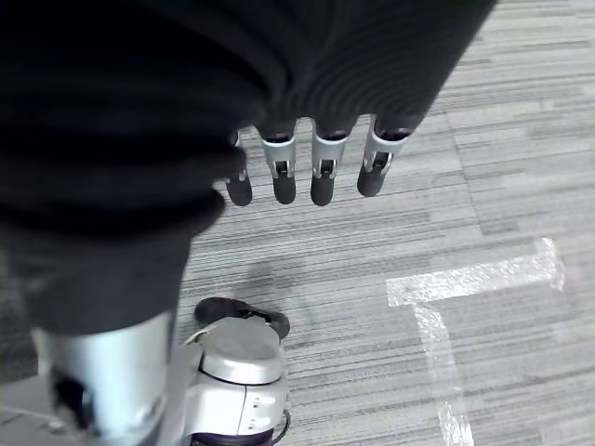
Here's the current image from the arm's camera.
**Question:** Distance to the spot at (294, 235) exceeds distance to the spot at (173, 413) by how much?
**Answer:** ~38.7 centimeters

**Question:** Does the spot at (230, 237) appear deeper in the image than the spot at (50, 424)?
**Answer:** yep

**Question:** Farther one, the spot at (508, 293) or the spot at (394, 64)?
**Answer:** the spot at (508, 293)

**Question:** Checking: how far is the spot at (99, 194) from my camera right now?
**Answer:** ~5.1 centimeters

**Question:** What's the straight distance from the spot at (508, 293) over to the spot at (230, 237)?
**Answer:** ~56.4 centimeters

